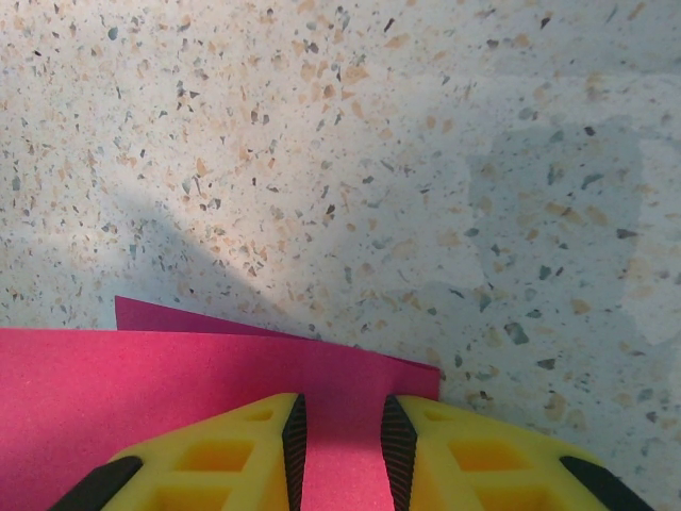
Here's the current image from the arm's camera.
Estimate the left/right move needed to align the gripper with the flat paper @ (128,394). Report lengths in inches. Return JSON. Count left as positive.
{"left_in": 2.4}

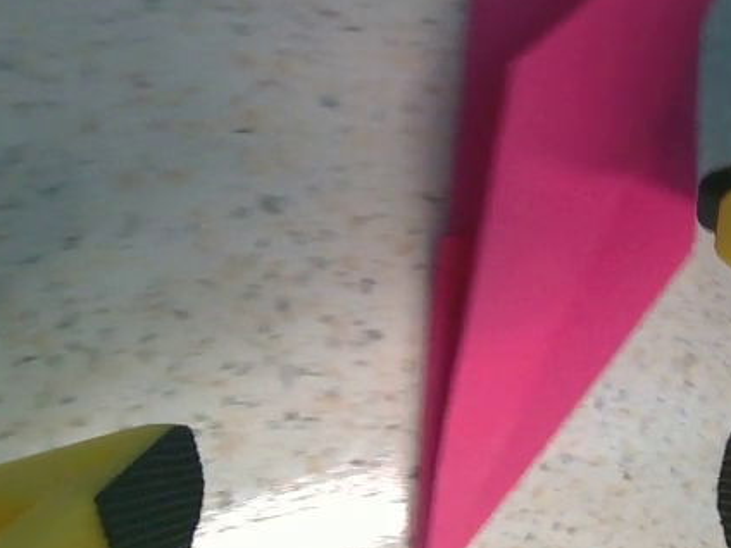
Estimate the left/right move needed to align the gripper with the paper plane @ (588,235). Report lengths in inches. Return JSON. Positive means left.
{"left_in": -1.3}

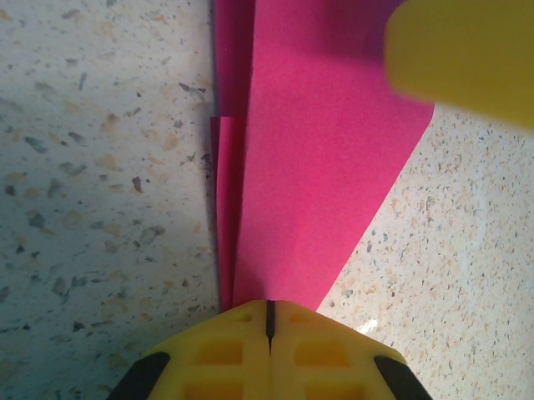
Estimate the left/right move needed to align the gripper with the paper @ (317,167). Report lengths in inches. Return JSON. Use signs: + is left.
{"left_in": -0.5}

